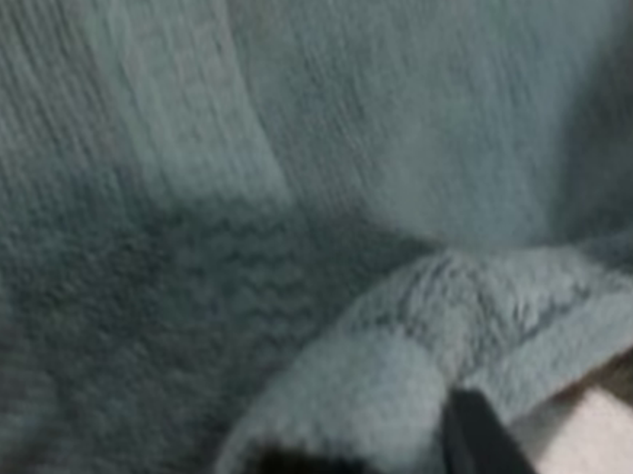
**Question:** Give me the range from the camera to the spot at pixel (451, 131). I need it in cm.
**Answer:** 14.9

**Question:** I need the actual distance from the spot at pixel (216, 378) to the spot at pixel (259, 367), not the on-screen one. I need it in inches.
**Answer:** 0.3

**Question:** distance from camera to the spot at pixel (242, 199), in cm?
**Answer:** 11.7

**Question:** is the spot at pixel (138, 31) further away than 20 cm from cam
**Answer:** No

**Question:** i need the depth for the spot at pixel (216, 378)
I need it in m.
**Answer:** 0.117

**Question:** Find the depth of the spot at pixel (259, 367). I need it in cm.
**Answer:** 12.1

